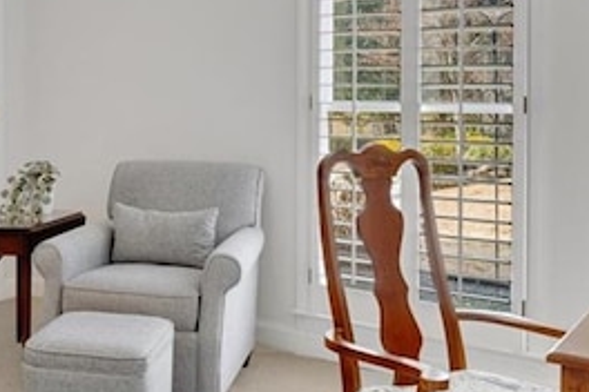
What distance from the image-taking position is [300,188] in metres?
3.75

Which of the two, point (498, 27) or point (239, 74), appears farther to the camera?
point (239, 74)

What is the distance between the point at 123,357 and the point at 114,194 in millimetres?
1445

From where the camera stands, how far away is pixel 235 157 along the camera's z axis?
153 inches

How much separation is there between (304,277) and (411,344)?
5.13 feet

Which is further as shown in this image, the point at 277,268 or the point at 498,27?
the point at 277,268

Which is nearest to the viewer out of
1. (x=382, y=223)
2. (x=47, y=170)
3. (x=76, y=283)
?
(x=382, y=223)

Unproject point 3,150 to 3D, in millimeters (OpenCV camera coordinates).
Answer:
(-1707, -258, 4410)

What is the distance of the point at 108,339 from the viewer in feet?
8.17

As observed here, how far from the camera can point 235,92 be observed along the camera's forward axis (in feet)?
12.7

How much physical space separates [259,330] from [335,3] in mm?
1603

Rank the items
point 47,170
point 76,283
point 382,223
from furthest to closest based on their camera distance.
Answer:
1. point 47,170
2. point 76,283
3. point 382,223

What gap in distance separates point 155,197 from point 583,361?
250 centimetres

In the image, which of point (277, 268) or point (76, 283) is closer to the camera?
point (76, 283)

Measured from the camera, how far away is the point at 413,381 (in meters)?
1.96

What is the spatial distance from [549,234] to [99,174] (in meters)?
2.32

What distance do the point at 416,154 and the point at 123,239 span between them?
64.0 inches

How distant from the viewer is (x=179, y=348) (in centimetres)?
294

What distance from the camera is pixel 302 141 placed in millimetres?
3710

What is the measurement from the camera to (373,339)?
3.65 metres

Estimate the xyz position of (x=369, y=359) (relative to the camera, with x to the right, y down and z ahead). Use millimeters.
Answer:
(164, 378, 1963)

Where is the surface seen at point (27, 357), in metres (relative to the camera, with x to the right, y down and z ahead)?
(-0.84, 0.51, 2.45)

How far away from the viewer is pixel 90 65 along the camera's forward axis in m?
4.26
